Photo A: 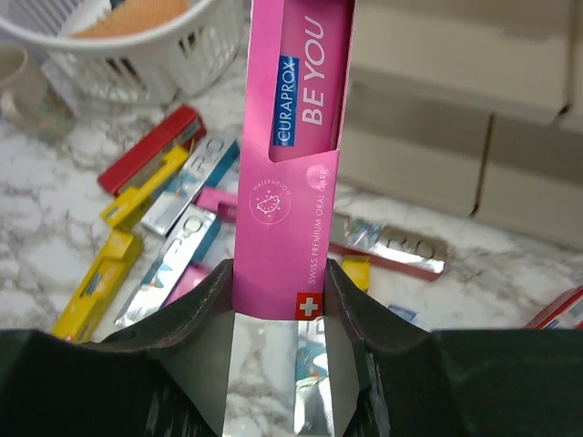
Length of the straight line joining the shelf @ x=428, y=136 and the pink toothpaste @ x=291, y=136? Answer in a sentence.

The real-world distance between the shelf @ x=428, y=136 and the pink toothpaste @ x=291, y=136 is approximately 0.487 m.

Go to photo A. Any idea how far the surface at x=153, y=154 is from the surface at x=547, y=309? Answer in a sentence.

Going straight from the surface at x=153, y=154 to the surface at x=547, y=309 covers 0.590 m.

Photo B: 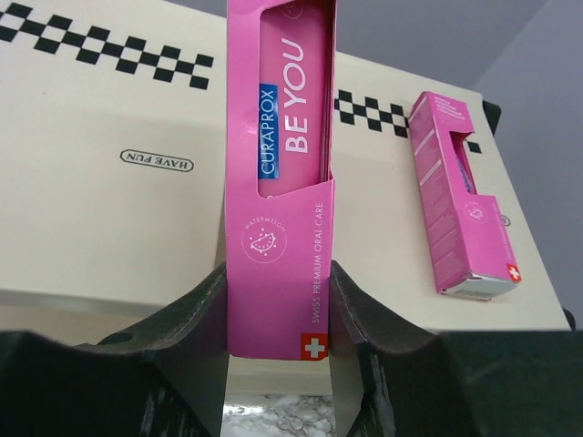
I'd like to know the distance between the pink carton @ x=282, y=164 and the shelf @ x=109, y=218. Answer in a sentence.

The actual distance between the pink carton @ x=282, y=164 and the shelf @ x=109, y=218 is close to 0.103 m.

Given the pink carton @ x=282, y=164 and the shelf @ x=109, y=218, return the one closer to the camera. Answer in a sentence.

Of the two, the pink carton @ x=282, y=164 and the shelf @ x=109, y=218, the one nearest the camera is the pink carton.

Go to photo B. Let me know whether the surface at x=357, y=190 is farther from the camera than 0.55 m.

no

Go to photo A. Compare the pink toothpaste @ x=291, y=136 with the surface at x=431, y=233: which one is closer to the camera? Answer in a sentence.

Between the pink toothpaste @ x=291, y=136 and the surface at x=431, y=233, the one closer to the camera is the pink toothpaste @ x=291, y=136.

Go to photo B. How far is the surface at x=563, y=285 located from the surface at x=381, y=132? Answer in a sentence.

The vector from the surface at x=563, y=285 to the surface at x=381, y=132 has a length of 0.236 m.

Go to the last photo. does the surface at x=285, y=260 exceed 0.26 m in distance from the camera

no

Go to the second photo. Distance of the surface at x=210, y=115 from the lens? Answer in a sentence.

The surface at x=210, y=115 sits 0.239 m from the camera.

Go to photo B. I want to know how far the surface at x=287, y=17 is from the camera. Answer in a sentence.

The surface at x=287, y=17 has a depth from the camera of 0.135 m.

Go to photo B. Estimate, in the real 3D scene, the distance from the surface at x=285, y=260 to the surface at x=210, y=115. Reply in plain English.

Straight-line distance, the surface at x=285, y=260 to the surface at x=210, y=115: 0.143 m.

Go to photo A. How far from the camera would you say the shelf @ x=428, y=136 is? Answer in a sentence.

Along the camera's viewing axis, the shelf @ x=428, y=136 is 0.556 m out.

